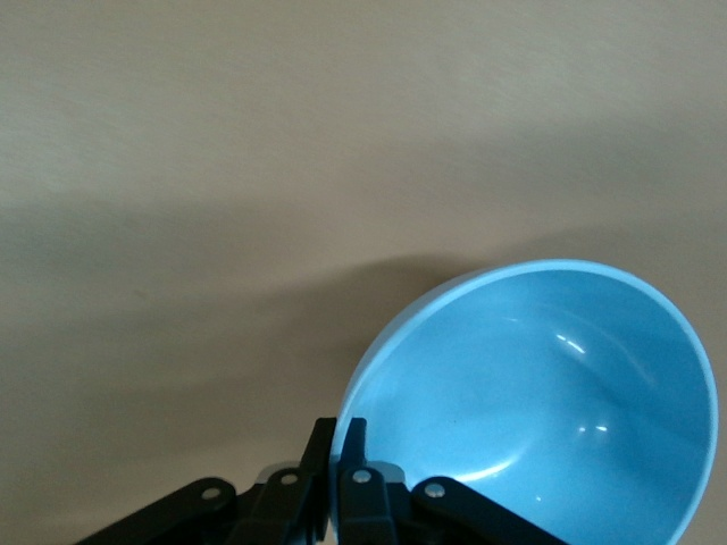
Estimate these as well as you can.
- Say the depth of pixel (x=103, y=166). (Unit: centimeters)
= 17.6
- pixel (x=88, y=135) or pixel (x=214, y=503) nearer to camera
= pixel (x=214, y=503)
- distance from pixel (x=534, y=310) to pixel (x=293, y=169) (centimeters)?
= 11.2
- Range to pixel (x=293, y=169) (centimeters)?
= 18.3
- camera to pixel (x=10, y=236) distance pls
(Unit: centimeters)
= 17.9
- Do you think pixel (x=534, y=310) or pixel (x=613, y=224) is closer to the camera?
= pixel (x=534, y=310)
